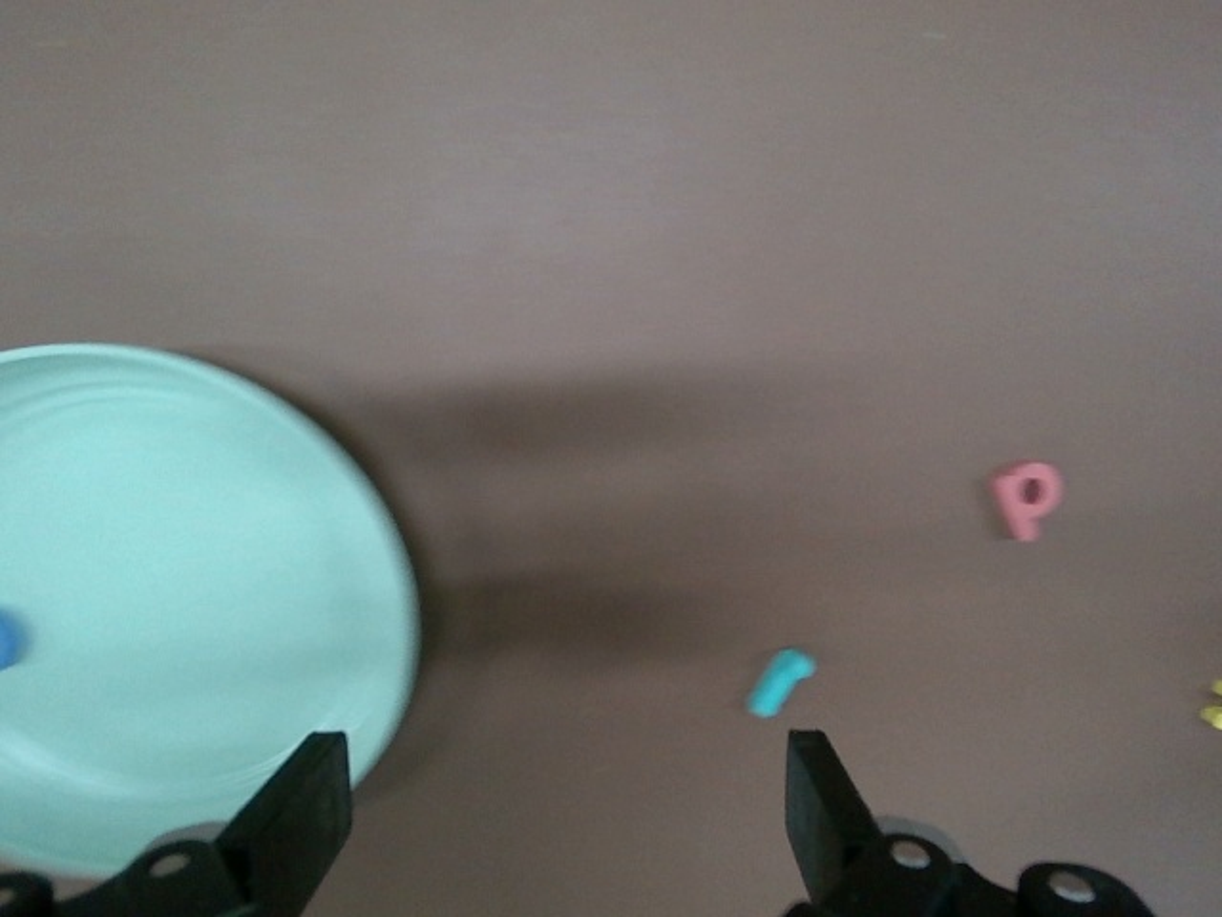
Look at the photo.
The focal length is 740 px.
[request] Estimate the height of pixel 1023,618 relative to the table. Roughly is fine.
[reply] approximately 0 cm
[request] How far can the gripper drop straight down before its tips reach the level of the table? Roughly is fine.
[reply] approximately 14 cm
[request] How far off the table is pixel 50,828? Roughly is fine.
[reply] approximately 2 cm
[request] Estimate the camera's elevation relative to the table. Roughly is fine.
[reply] approximately 28 cm
